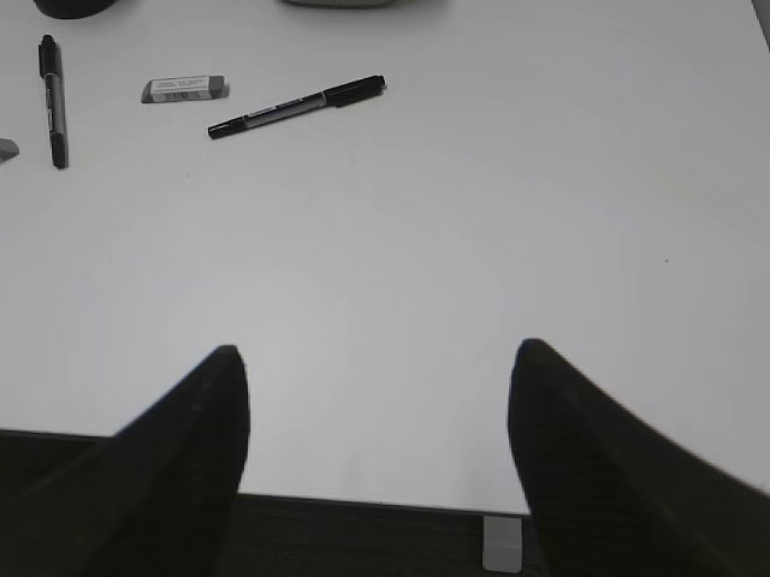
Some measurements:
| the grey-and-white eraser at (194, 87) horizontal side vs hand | Left |
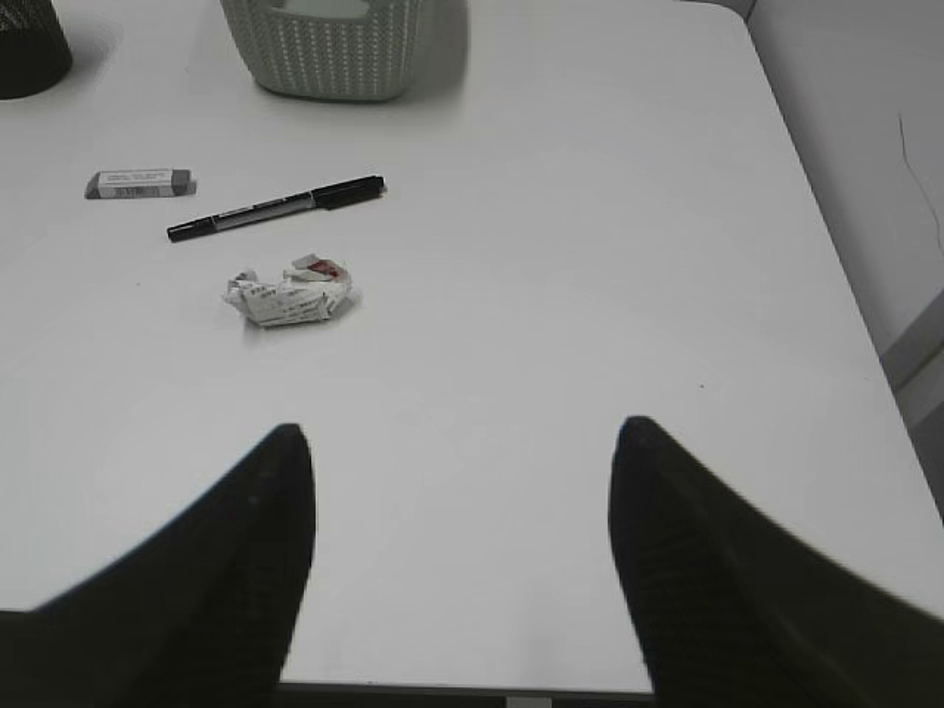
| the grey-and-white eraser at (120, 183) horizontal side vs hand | Left |
